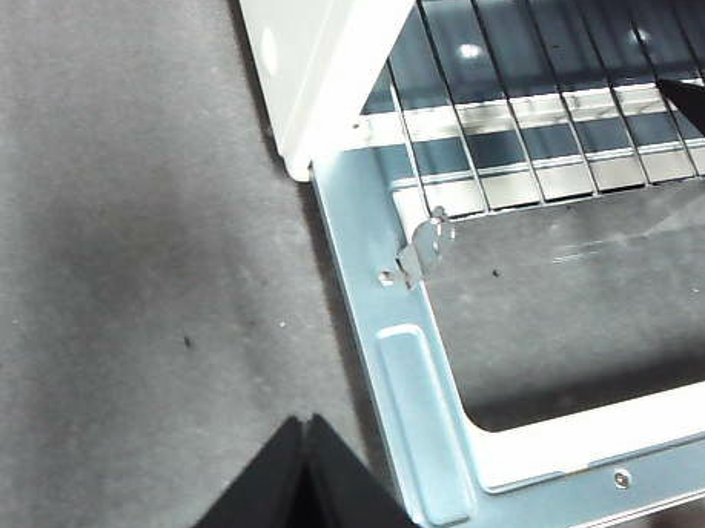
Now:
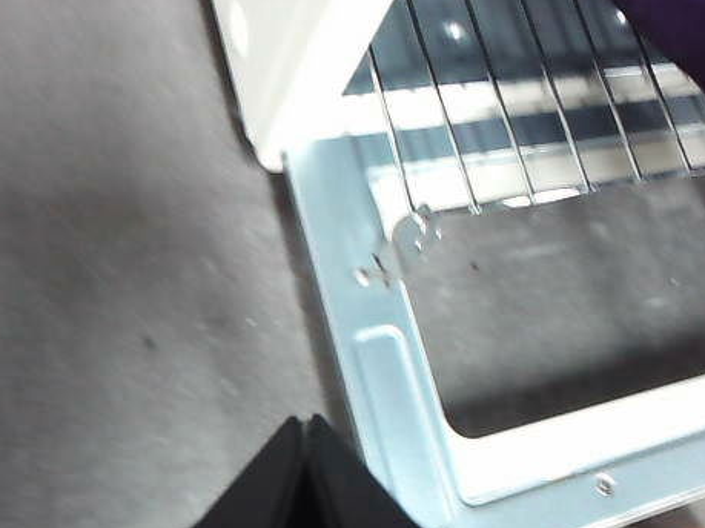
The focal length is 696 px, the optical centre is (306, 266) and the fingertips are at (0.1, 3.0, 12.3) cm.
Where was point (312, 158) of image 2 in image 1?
[337, 168]
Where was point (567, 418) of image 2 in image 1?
[586, 414]
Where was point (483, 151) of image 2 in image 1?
[498, 163]
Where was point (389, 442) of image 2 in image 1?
[412, 433]
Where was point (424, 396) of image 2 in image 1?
[444, 391]
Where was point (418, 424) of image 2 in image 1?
[439, 417]
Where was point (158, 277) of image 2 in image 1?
[196, 281]
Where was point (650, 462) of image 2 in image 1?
[667, 458]
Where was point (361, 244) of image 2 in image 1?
[384, 249]
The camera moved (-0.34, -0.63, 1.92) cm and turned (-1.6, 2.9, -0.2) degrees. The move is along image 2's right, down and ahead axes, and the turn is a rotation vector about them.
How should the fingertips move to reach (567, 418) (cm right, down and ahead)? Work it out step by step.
Same point in image 1: (586, 414)
Lens distortion: small
Without the rotation = (586, 414) rotated by (1.6, -2.9, 0.2) degrees = (544, 392)
Shift in y = 392 - 418 = -26 px
Pixels from centre = 392 - 266 = 126 px
Depth = (focal length * move down - pixels from centre * move ahead) / shift = (696 * (-0.63) - 126 * 1.92) / (-26) = (-438.48 - 241.92) / (-26) = -680.4 / (-26) = 26.2 cm
Right of the camera = (x - centre x) * depth / focal length = (567 - 306) * 26.2 / 696 = 9.8 cm
Down from the camera = (y - centre y) * depth / focal length = (418 - 266) * 26.2 / 696 = 5.7 cm
Offset = (right, down, depth) - fingertips = (9.8, 5.7, 26.2) - (0.1, 3.0, 12.3) = (9.7, 2.7, 13.9) cm
If I closed now, would that point be between the fingertips? no
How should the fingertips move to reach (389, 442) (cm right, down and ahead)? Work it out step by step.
Same point in image 1: (412, 433)
Lens distortion: small
Without the rotation = (412, 433) rotated by (1.6, -2.9, 0.2) degrees = (375, 412)
Shift in y = 412 - 442 = -30 px
Pixels from centre = 412 - 266 = 146 px
Depth = (focal length * move down - pixels from centre * move ahead) / shift = (696 * (-0.63) - 146 * 1.92) / (-30) = (-438.48 - 280.32) / (-30) = -718.8 / (-30) = 24.0 cm
Right of the camera = (x - centre x) * depth / focal length = (389 - 306) * 24.0 / 696 = 2.9 cm
Down from the camera = (y - centre y) * depth / focal length = (442 - 266) * 24.0 / 696 = 6.1 cm
Offset = (right, down, depth) - fingertips = (2.9, 6.1, 24.0) - (0.1, 3.0, 12.3) = (2.8, 3.1, 11.7) cm
If I closed now, would that point be between the fingertips? no
